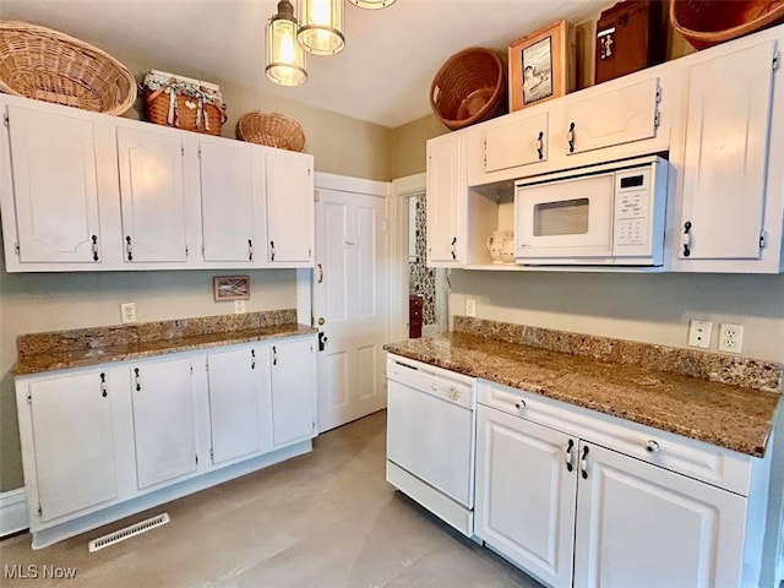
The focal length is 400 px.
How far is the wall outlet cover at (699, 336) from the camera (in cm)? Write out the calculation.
Edges: (702, 320), (698, 348)
Physical size ≈ 12.4 cm
Size in the image = √((702 − 698)² + (348 − 320)²) = 28 px
Distance = focal length × physical size ÷ size in the image = 400 × 12.4 ÷ 28 = 177.1 cm
